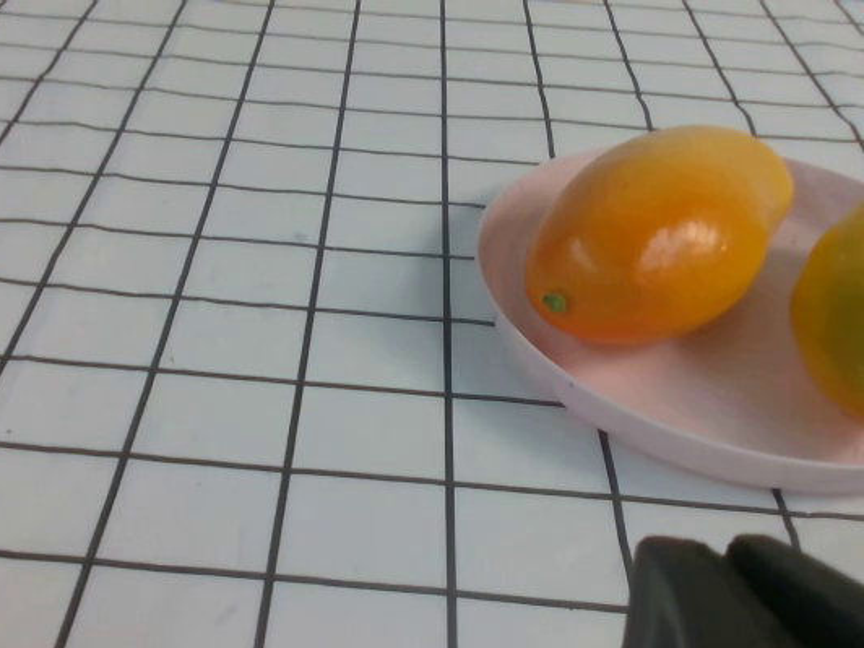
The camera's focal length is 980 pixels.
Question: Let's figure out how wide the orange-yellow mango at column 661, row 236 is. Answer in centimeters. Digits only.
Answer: 6.6

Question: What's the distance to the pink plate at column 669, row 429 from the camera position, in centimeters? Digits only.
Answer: 27.8

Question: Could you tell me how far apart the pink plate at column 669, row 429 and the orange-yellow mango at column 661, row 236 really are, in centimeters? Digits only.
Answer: 6.0

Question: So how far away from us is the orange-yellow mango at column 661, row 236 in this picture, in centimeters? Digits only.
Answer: 29.4

